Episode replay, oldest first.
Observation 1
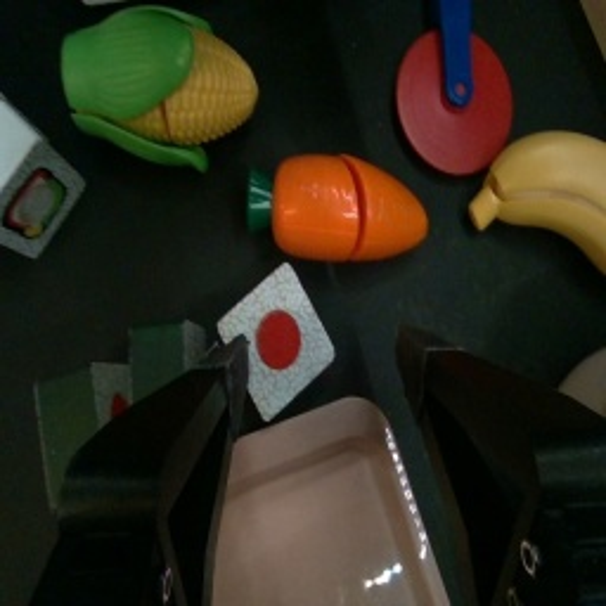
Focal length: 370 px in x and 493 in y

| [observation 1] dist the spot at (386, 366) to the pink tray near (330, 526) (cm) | 6.1 |
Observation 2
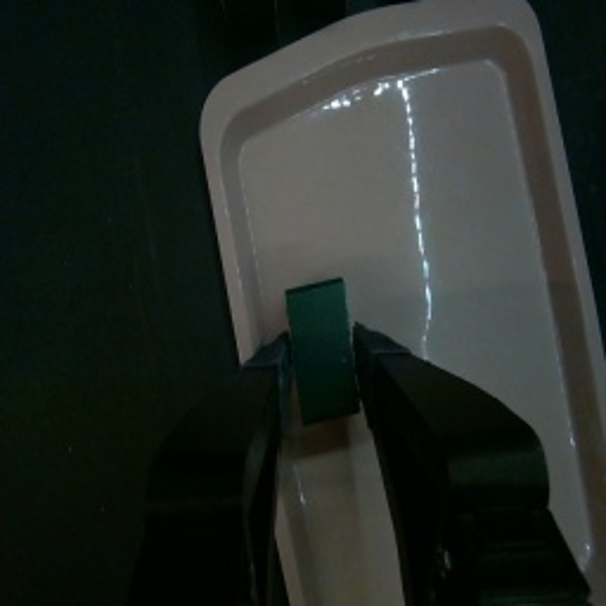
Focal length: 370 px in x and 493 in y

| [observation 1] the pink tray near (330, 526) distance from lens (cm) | 16.4 |
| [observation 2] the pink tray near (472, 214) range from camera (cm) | 15.4 |
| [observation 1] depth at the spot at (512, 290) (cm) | 18.9 |
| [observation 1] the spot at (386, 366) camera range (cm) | 17.9 |
